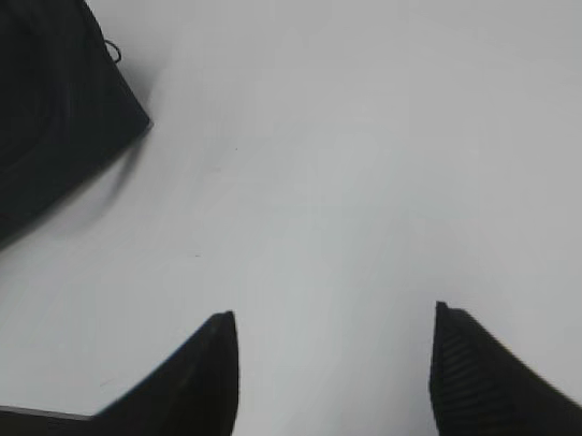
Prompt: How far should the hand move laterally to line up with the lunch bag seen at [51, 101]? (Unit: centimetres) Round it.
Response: Left: 21 centimetres.

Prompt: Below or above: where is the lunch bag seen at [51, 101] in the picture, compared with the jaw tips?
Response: Above.

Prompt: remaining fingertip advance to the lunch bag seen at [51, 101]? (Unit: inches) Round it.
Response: About 13 inches.

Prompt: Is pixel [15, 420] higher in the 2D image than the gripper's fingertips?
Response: No.

